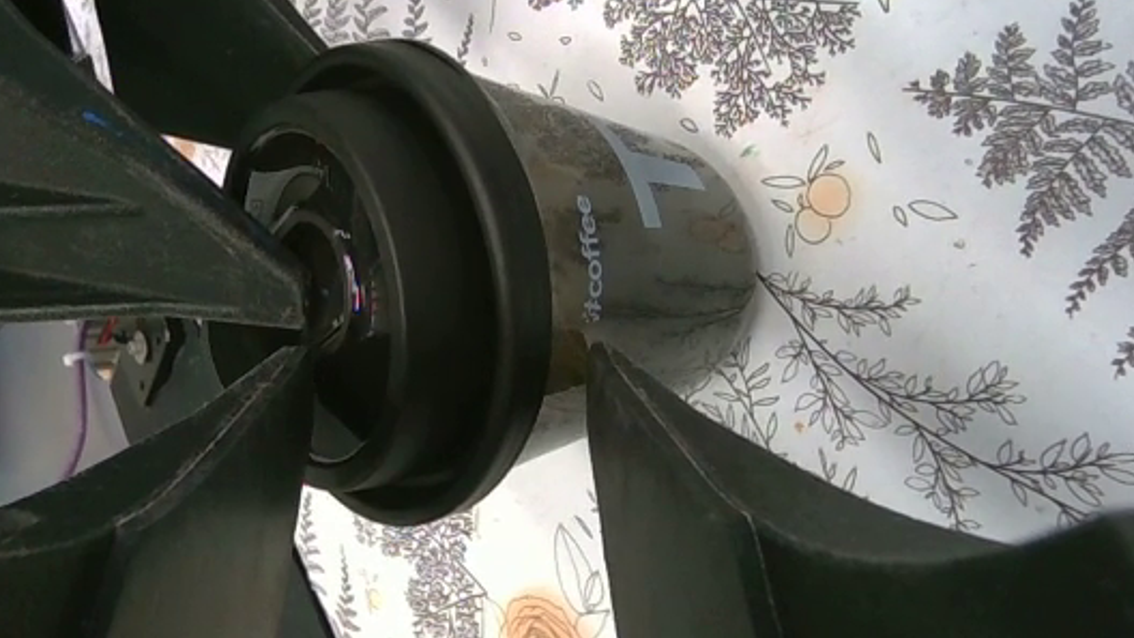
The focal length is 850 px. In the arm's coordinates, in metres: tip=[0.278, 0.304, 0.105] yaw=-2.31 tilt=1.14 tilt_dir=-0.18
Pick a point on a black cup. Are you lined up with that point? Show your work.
Black cup: at (482, 230)
Going straight down, the gripper lands at: (448, 364)
Error right in the picture ≈ 0.020 m
Error up in the picture ≈ 0.022 m
Picture right, in the arm's axes = (cos(yaw), sin(yaw)) = (cos(-2.31), sin(-2.31)) = (-0.674, -0.739)
Picture up, in the arm's axes = (-sin(yaw), cos(yaw)) = (0.739, -0.674)
Move = error right · picture right + error up · picture up = 0.020 · (-0.674, -0.739) + 0.022 · (0.739, -0.674) = (0.003, -0.030) m
New position = tip + move = (0.278, 0.304) + (0.003, -0.030) = (0.281, 0.274) m
Distance to move = √(0.003² + (-0.030)²) = 0.030 m
Lined up (within 0.02 m)? 0.030 ≥ 0.02, so no
